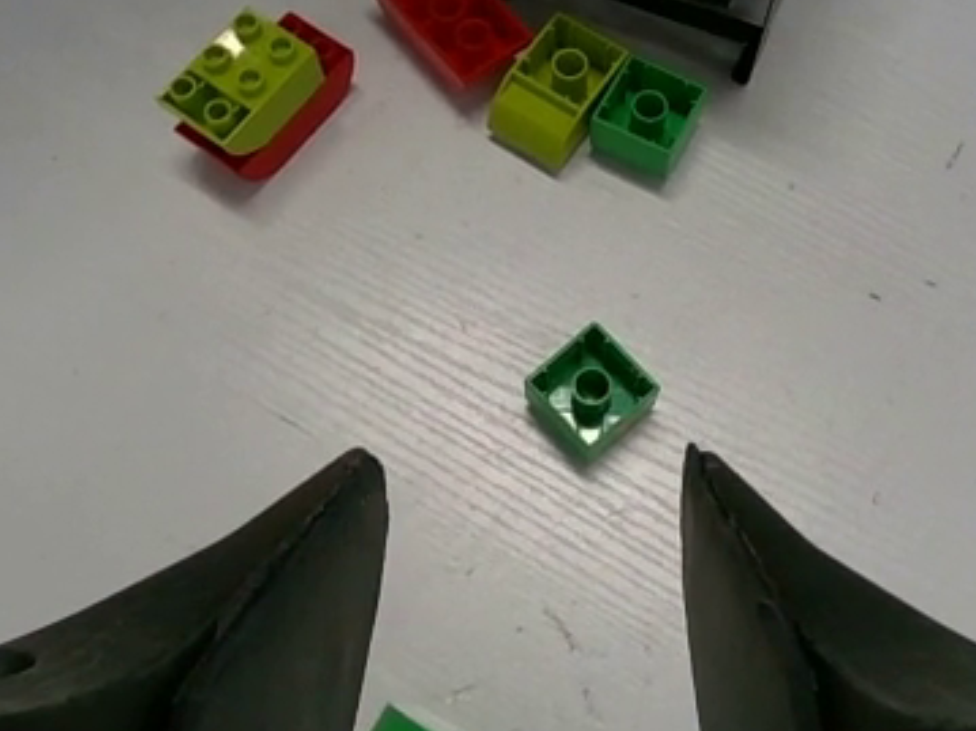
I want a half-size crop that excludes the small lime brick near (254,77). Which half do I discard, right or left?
left

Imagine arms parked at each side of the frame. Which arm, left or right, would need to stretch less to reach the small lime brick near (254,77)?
left

